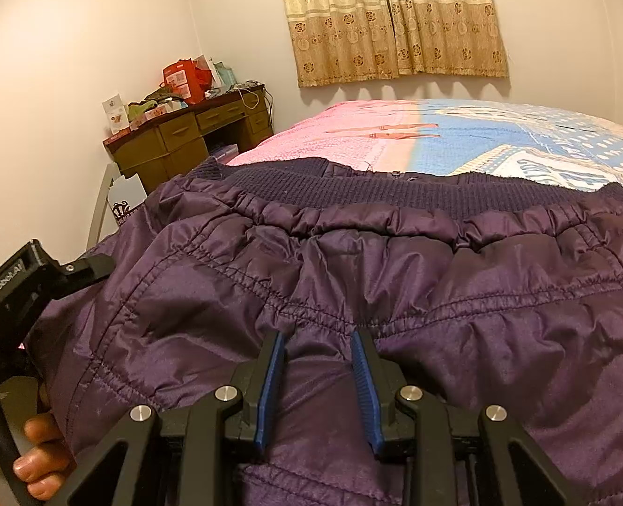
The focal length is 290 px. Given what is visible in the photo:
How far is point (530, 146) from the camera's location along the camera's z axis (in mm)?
354

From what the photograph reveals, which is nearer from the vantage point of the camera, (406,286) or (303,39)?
(406,286)

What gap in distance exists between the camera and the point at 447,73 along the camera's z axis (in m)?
1.411

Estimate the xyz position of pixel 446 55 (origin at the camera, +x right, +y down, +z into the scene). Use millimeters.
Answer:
(836, -1255, 1335)

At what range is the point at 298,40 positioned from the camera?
1620 millimetres

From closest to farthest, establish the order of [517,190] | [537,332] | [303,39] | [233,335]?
1. [537,332]
2. [233,335]
3. [517,190]
4. [303,39]

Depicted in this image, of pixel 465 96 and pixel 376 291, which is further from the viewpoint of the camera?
pixel 465 96

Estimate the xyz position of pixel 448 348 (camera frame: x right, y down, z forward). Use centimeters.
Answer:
(5.4, 3.8, 10.0)

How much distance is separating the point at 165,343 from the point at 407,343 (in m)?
0.111

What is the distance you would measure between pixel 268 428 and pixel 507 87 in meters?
2.123

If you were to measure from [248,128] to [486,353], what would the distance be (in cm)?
208.5

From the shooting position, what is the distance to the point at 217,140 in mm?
1829

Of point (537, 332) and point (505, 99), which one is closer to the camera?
point (537, 332)

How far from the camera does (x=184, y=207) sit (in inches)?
7.72

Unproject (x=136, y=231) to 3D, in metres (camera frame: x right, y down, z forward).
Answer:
(-0.126, -0.016, 0.179)

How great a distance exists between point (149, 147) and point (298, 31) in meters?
1.288

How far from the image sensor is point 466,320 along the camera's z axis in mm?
104

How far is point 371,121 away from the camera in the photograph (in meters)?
0.663

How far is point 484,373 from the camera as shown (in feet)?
0.293

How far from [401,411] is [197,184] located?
0.218 meters

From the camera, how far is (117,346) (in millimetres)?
113

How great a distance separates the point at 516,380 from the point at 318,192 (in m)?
0.166

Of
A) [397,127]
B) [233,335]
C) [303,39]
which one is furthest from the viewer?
[303,39]
